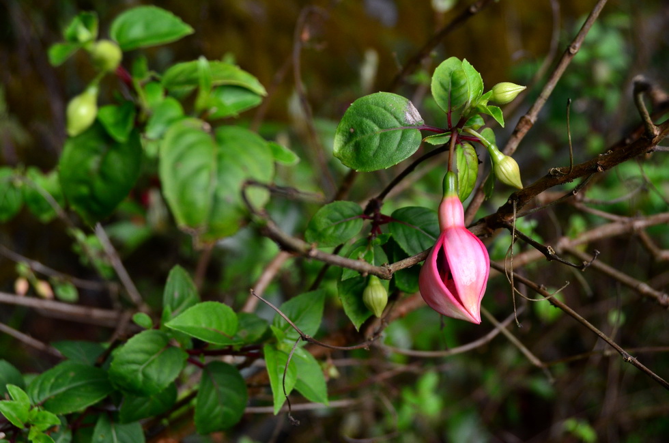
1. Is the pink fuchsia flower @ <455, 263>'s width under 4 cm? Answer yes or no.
yes
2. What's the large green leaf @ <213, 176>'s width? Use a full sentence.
For the large green leaf @ <213, 176>, the width is 4.2 cm.
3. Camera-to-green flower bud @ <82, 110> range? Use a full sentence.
As far as I can tell, the green flower bud @ <82, 110> is 28.4 cm from the camera.
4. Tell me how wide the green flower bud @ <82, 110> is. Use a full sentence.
The breadth of the green flower bud @ <82, 110> is about 1.4 cm.
